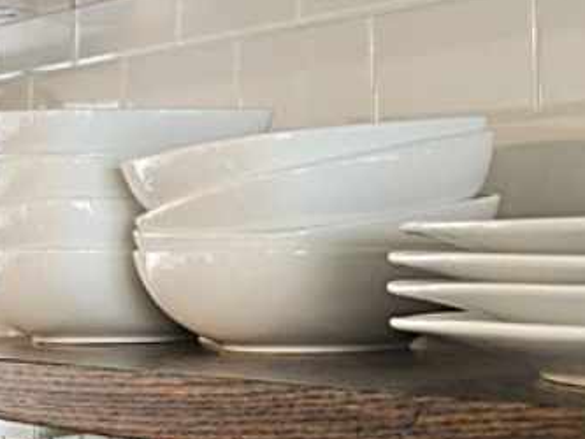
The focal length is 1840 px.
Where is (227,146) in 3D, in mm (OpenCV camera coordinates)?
(-39, -44, 1104)

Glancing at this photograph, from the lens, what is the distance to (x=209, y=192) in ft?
3.66

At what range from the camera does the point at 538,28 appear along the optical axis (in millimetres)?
1252

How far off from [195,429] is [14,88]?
0.98 m

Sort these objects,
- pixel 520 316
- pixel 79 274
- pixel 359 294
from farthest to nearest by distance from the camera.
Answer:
pixel 79 274 → pixel 359 294 → pixel 520 316

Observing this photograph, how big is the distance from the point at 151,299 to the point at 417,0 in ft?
0.97

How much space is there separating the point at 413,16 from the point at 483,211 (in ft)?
0.96

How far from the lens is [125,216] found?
4.25 ft

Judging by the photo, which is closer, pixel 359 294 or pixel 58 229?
pixel 359 294

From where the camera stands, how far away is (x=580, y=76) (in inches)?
48.0

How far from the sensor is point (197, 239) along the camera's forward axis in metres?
1.12

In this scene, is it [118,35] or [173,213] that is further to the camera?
[118,35]

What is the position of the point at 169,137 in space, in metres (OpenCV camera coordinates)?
(-0.09, -0.06, 1.30)

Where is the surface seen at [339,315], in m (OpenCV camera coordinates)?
(0.03, 0.06, 1.10)

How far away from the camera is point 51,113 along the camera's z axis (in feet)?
4.25

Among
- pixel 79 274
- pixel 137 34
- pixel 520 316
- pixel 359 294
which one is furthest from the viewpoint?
pixel 137 34

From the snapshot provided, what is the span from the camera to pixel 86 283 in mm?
1295

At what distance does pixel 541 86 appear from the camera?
125 cm

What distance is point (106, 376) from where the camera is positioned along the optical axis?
3.60 feet

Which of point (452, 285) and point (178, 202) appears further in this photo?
point (178, 202)

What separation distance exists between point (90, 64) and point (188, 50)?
0.19 m

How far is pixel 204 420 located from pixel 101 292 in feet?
0.99

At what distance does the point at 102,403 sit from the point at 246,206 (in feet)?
0.48
